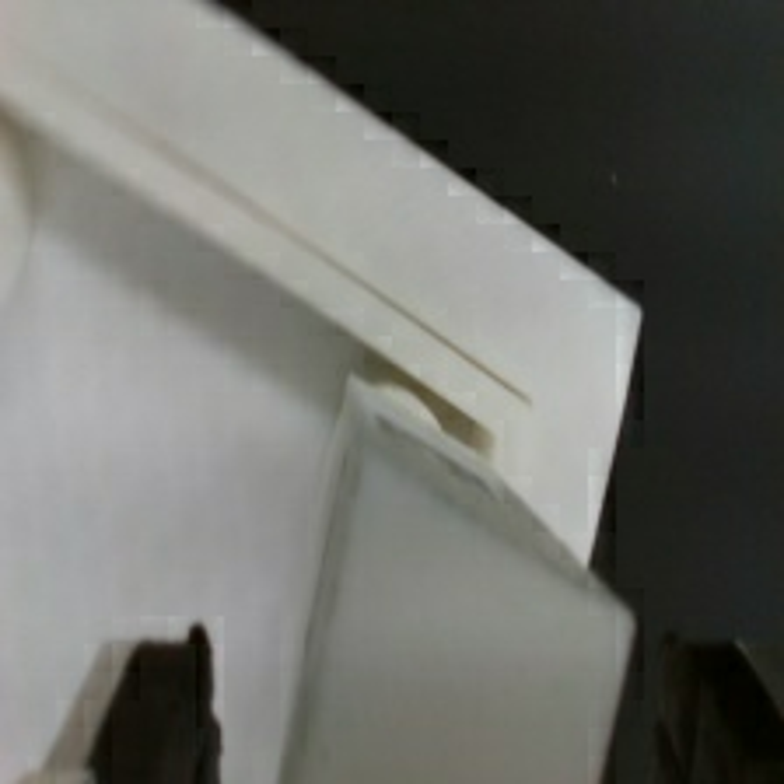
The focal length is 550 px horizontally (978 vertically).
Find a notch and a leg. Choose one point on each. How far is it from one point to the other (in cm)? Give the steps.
Notch: pixel (449, 404), depth ≈ 12.8 cm
Leg: pixel (456, 596), depth ≈ 5.7 cm
Offset in the image plane ≈ 1.1 cm
Depth offset = 12.8 - 5.7 = 7.1 cm
Straight-line distance = sqrt(offset in the image plane^2 + depth offset^2) = sqrt(1.1^2 + 7.1^2) = 7.2 cm
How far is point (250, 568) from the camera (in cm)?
15.0
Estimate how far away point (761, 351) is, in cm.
15.9
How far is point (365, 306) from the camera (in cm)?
12.3
